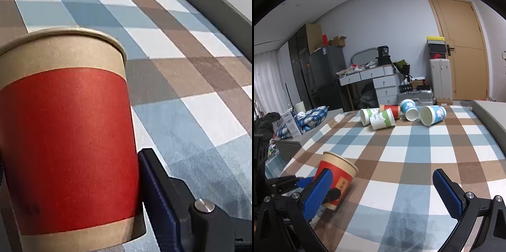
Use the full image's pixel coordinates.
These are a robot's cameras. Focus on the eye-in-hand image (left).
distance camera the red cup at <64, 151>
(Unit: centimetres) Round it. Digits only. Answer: 9
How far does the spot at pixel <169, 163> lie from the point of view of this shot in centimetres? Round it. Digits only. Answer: 21
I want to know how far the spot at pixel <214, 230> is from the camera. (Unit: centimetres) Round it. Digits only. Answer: 7
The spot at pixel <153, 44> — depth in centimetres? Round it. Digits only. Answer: 33
